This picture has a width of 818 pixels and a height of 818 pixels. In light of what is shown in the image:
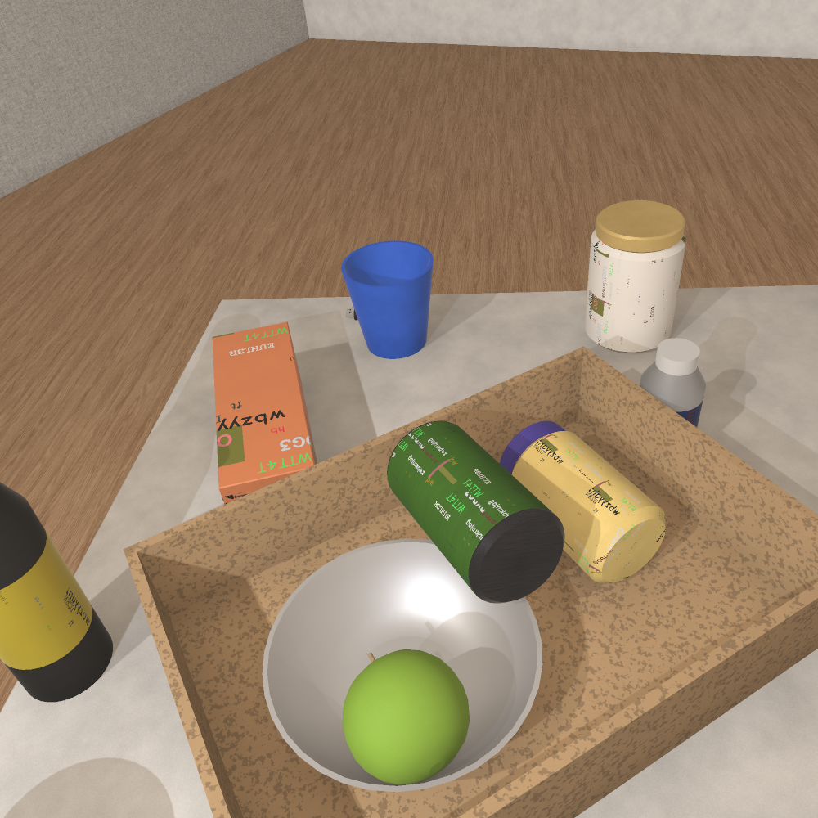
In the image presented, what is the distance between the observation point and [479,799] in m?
0.42

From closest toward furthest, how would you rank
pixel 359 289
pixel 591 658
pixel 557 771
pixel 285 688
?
pixel 557 771
pixel 285 688
pixel 591 658
pixel 359 289

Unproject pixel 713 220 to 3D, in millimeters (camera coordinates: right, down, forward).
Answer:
(904, -559, 2211)

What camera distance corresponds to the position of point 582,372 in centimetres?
61.4

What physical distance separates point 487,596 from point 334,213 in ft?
7.22

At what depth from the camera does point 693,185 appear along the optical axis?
2400 mm

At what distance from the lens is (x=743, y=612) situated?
491mm

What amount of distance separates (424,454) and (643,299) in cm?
30.5

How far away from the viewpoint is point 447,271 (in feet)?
6.97

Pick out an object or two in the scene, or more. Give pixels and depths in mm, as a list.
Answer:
- can [475,512]: 430 mm

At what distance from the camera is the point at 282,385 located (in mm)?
611

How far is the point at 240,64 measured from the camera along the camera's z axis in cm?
382.7

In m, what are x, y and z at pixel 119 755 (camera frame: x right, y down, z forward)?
(-0.178, 0.213, 0.458)

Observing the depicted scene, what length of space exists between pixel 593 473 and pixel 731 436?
18.3 cm

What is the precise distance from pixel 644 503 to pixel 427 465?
0.14 m

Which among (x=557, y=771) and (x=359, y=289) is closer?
(x=557, y=771)

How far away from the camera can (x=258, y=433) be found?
56.9cm

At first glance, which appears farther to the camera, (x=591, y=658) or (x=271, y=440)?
(x=271, y=440)
